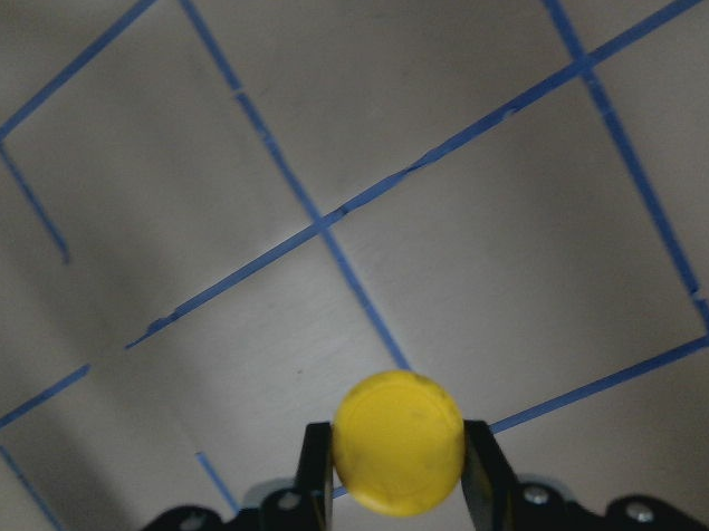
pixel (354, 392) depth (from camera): 154 mm
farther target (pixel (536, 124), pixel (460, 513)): pixel (460, 513)
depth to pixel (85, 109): 478 mm
